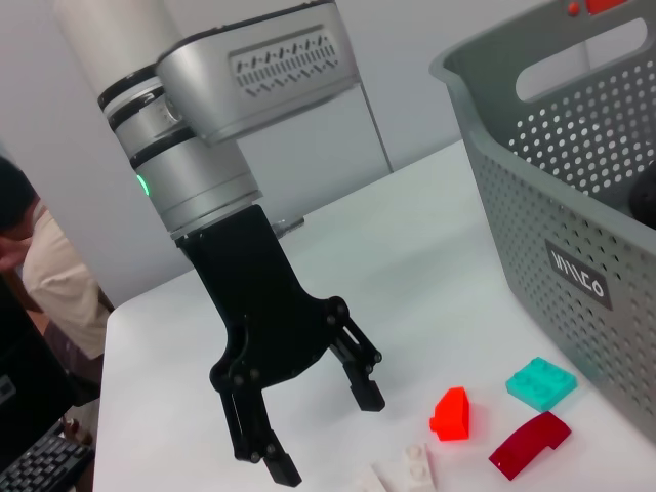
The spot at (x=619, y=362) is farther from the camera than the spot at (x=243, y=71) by 4.4cm.
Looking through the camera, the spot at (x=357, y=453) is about 41.3cm away.
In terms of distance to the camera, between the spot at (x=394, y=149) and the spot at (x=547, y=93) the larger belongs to the spot at (x=394, y=149).
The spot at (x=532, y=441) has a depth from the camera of 36.2cm.
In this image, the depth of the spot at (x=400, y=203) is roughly 68.6cm.
